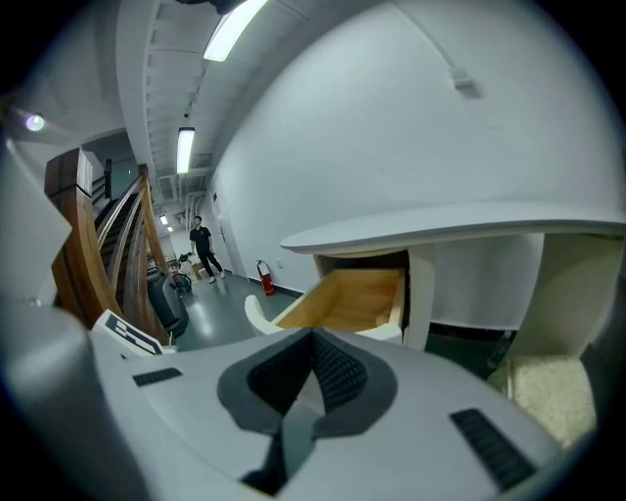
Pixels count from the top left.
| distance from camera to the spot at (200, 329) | 139.3 centimeters |
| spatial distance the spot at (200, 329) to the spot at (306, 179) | 199.8 centimeters |
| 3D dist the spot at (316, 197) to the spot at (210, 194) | 309.0 centimeters |
